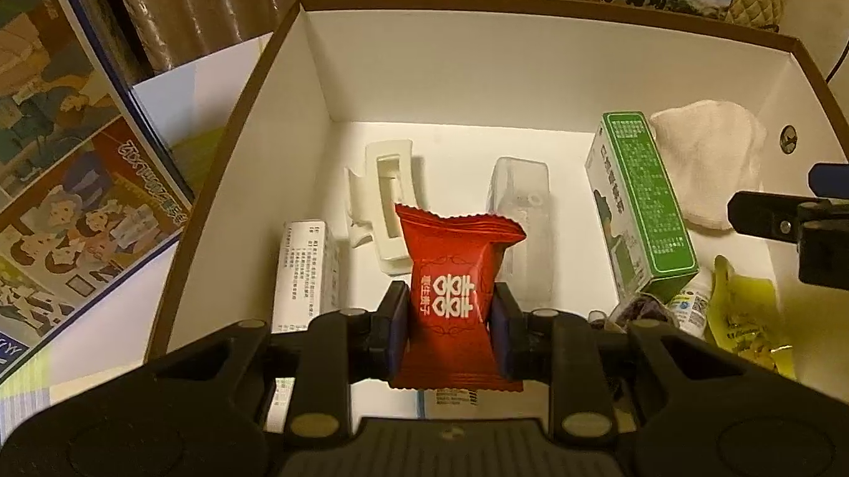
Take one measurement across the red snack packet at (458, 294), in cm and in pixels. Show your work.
Actual size: about 5.6 cm
Opposite edges: (456, 387), (460, 217)
Size in the image = sqrt((460 - 456)^2 + (387 - 217)^2) = 170 px
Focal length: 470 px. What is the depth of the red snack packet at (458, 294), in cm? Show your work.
Depth = focal length * actual size / size in the image = 470 * 5.6 / 170 = 15.5 cm
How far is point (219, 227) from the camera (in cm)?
19.0
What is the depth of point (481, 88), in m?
0.32
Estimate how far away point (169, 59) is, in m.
1.22
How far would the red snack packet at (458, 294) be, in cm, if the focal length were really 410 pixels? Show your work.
Depth = focal length * actual size / size in the image = 410 * 5.6 / 170 = 13.5 cm
